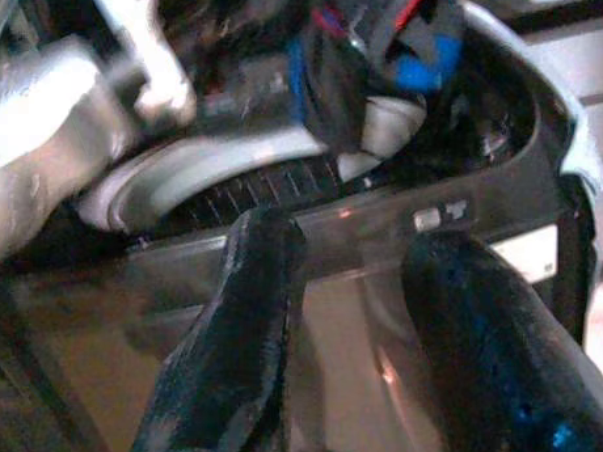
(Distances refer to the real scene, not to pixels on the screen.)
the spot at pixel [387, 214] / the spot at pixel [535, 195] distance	10.8 centimeters
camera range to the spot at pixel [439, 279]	8.4 centimeters
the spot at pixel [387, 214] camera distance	36.6 centimeters
